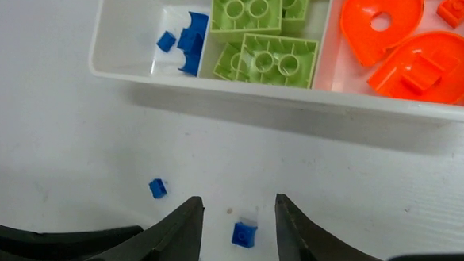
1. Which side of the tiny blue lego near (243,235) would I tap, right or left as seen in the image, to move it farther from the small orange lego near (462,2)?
right
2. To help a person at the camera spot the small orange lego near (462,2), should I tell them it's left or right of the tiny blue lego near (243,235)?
right
